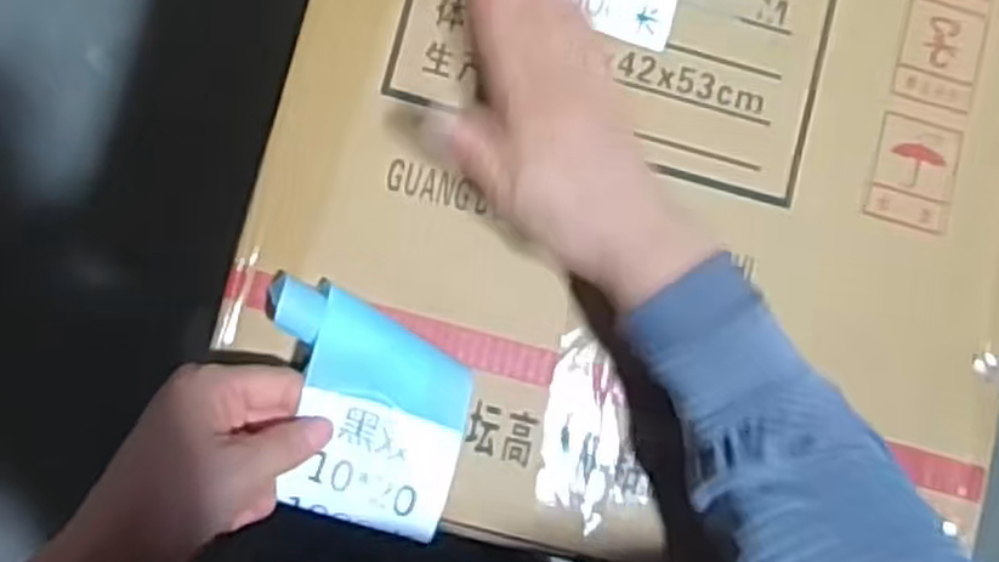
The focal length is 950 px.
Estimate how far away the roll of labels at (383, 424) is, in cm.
46.7
